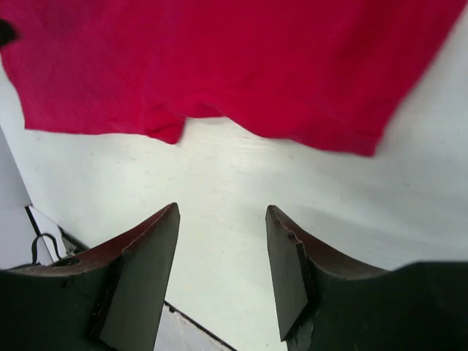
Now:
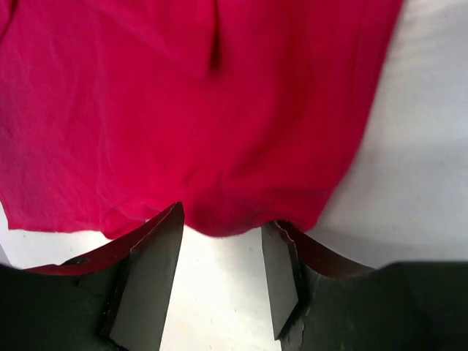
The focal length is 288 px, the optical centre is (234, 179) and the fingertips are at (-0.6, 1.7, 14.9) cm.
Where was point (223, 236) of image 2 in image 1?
[271, 138]
